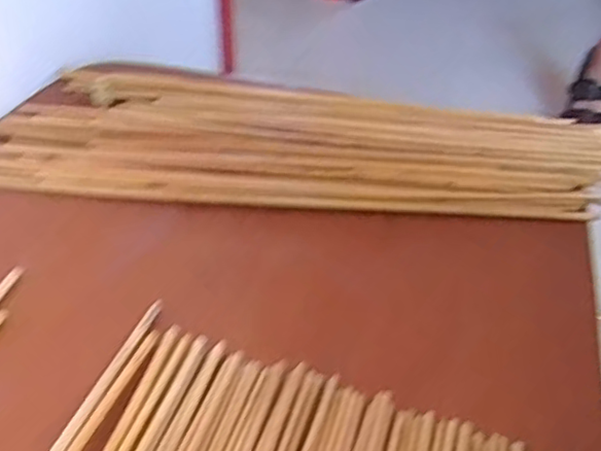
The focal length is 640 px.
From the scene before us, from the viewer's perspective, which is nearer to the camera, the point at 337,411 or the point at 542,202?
the point at 337,411

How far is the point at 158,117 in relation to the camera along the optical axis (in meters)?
0.613

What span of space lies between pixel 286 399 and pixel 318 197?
20.6cm

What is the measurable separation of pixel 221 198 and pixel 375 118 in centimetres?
16.9

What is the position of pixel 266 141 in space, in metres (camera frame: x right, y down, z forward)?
(-0.032, -0.078, 0.595)

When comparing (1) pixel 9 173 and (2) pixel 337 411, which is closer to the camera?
(2) pixel 337 411

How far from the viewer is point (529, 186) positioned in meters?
0.554

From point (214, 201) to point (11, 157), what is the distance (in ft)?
0.642

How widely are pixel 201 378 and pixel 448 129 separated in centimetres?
33.8

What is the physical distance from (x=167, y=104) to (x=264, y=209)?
0.542 ft

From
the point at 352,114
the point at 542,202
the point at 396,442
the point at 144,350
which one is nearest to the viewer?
the point at 396,442

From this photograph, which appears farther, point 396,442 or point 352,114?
point 352,114

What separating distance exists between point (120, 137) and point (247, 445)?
0.335 metres

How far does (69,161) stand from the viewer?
1.883ft

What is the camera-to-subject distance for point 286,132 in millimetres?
605

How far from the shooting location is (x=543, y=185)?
1.818ft

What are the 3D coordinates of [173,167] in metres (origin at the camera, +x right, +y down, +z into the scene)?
(-0.114, -0.052, 0.573)

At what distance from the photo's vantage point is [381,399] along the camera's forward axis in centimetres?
39.3

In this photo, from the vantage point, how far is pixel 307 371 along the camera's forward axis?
1.344ft

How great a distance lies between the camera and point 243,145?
0.587m

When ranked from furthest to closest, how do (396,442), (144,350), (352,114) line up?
1. (352,114)
2. (144,350)
3. (396,442)

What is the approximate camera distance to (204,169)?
1.880 ft

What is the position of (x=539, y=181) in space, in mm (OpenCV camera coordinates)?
(209, -38, 557)
